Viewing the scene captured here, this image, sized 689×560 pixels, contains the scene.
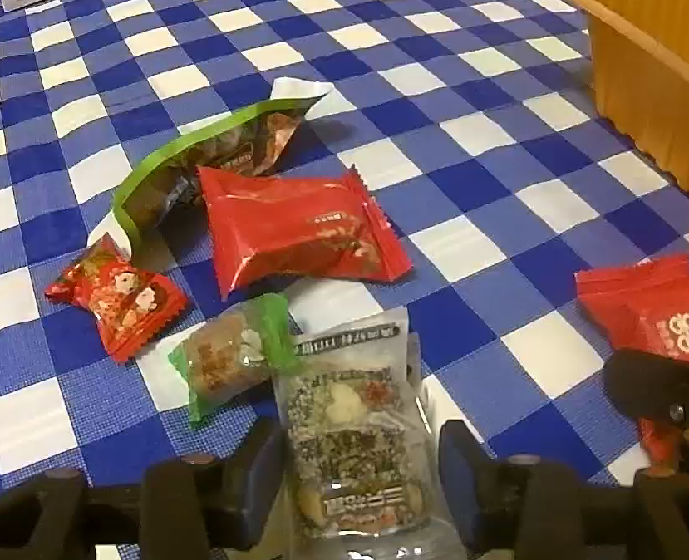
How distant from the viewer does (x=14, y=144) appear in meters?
0.267

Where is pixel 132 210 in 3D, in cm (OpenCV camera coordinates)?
(-7.1, -2.3, 19.7)

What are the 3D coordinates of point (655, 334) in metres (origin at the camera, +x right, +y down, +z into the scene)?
(0.097, 0.017, 0.175)

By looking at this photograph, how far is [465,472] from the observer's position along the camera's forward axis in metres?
0.106

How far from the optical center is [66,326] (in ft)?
0.652

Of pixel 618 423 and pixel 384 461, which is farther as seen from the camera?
pixel 618 423

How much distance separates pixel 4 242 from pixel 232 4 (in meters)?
0.226

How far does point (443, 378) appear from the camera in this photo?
0.191m

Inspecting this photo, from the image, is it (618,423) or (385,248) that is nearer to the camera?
(618,423)

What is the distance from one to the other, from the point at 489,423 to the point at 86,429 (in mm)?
123

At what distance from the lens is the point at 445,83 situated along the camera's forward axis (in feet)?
1.013

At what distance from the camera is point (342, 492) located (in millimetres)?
144

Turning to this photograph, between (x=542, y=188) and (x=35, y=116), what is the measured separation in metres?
0.249

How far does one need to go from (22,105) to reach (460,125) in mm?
227

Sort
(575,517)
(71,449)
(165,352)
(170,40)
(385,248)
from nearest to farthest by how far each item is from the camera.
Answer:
(575,517), (71,449), (165,352), (385,248), (170,40)

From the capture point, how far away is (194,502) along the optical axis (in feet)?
0.283

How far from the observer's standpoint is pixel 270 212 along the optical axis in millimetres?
201

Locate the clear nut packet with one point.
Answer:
(360,463)
